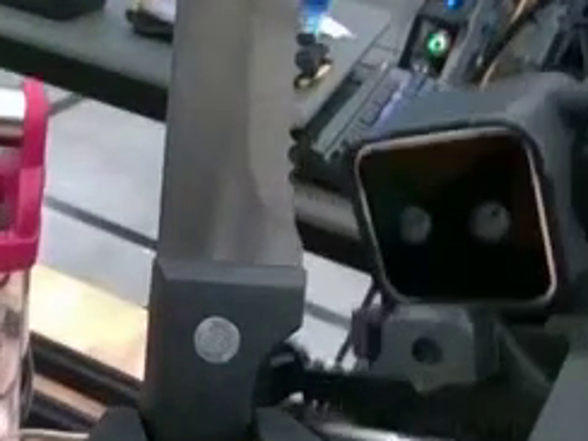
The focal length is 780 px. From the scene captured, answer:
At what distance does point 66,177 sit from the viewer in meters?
2.786

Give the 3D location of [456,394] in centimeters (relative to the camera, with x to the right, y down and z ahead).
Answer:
(3.7, 4.1, 19.0)

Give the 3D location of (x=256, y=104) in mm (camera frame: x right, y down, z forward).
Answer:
(-5, -14, 102)

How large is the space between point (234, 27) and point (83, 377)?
0.461 meters

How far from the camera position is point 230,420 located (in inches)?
3.75

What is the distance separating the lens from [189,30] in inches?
4.00

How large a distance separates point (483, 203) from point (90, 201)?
8.545 ft

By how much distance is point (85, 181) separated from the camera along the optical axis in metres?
2.786

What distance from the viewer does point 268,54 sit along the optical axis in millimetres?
103

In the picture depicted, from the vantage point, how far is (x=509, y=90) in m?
0.199

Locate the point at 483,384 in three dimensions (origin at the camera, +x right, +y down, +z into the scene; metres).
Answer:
(0.042, 0.038, 0.188)

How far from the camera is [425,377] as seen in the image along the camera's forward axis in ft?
0.636

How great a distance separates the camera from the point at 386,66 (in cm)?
111.1

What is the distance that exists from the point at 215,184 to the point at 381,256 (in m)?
0.115

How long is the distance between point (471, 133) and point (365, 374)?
0.063m

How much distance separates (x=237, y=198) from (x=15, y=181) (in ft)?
0.807

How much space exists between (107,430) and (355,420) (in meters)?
0.117

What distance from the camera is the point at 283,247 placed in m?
0.102
